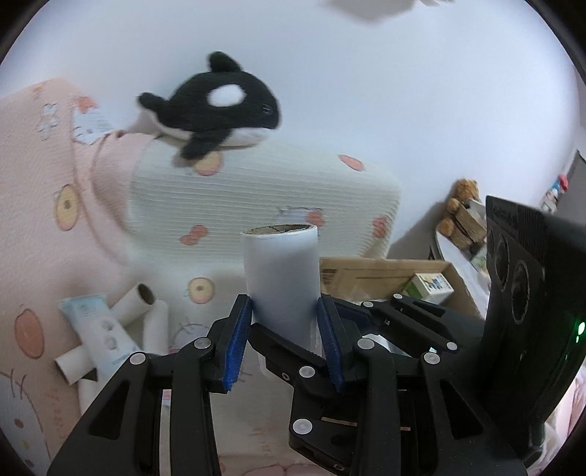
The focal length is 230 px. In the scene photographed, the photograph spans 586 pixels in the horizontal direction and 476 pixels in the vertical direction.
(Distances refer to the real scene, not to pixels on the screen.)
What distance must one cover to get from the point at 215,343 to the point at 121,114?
45.1cm

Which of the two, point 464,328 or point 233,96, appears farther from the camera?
point 233,96

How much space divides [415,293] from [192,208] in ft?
1.31

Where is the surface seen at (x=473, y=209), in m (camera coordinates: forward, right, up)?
(0.616, 0.678, 0.120)

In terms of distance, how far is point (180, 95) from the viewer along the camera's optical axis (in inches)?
9.85

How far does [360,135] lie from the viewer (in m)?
0.46

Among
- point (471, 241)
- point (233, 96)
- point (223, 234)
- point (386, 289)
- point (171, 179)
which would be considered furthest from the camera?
point (471, 241)

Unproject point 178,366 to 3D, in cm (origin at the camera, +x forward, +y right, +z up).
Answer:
(6.3, -3.9, -4.3)

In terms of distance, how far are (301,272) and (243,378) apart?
30.1 cm

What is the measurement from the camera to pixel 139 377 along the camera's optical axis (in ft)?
0.18

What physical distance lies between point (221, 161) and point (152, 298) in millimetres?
248

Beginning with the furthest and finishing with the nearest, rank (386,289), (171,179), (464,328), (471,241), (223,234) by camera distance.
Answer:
1. (471,241)
2. (223,234)
3. (386,289)
4. (171,179)
5. (464,328)

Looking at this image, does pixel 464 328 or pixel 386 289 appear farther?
pixel 386 289

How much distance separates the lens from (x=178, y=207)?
335 millimetres

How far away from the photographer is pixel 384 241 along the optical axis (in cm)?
49.8

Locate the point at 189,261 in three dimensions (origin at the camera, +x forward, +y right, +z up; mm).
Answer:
(428, -203, -39)

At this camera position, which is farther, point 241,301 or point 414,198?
point 414,198

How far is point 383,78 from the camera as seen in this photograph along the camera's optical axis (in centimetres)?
35.8

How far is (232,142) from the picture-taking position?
0.975ft

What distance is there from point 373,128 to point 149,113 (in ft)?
1.51

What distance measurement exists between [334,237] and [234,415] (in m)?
0.40

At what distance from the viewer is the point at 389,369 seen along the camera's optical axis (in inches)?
2.43

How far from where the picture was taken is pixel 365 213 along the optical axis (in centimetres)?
44.5
